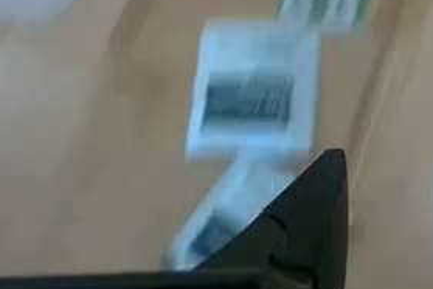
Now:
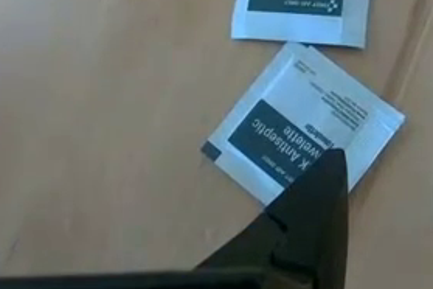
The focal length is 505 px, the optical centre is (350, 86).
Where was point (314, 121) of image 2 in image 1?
hidden
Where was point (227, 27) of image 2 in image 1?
[183, 140]
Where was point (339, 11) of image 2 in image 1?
[287, 120]
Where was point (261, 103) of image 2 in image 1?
[217, 210]
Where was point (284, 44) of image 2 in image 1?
[238, 152]
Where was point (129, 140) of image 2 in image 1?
[89, 252]
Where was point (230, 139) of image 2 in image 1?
[191, 244]
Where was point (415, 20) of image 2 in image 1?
[358, 126]
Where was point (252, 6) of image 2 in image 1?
[207, 117]
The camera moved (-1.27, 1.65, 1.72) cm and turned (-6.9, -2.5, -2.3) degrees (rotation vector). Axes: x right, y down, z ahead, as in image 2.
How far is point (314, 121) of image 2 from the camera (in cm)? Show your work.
Same point in image 1: hidden, so can't triangulate
Depth by eye ≈ 18.8 cm
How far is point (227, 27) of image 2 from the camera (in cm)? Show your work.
Same point in image 1: (183, 140)
Lens distortion: small
Without the rotation = (183, 140) rotated by (6.9, 2.5, 2.3) degrees = (207, 72)
Shift in y = 72 − 27 = 45 px
Pixels from centre = 72 − 86 = -14 px
Depth = (focal length × move down − pixels from centre × move ahead) / shift = (505 × 1.65 − (-14) × 1.72) / 45 = (833.25 − (-24.08)) / 45 = 857.33 / 45 = 19.1 cm
